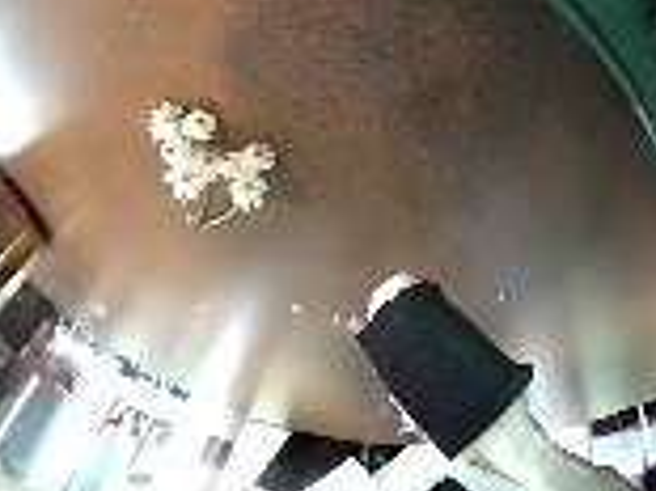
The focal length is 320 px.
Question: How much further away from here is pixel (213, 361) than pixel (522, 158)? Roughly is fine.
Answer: 8 inches

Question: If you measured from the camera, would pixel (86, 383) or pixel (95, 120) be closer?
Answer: pixel (95, 120)

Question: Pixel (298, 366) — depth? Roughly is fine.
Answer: 9 inches

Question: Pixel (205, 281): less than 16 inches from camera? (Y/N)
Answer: Y

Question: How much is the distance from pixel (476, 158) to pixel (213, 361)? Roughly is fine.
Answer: 11 inches

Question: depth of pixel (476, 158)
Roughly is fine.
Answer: 3 inches

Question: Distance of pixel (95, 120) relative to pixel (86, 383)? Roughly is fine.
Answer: 219 inches

